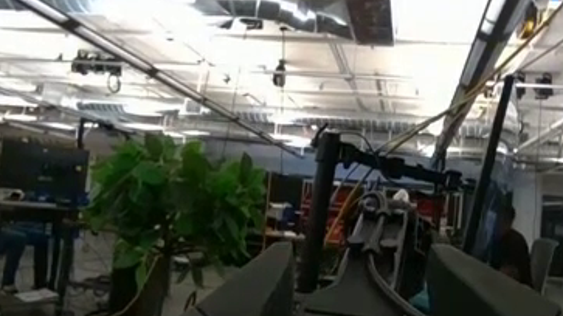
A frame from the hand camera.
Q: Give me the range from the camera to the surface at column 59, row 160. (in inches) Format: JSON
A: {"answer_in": 186.5}
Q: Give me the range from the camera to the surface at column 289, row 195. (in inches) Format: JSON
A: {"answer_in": 217.9}
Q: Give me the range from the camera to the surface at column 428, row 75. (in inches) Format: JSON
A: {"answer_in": 206.2}
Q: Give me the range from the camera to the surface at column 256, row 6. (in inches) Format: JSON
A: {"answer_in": 152.1}
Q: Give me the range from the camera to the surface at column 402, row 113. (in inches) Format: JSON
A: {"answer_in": 219.4}
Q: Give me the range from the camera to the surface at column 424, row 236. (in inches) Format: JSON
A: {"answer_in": 16.1}
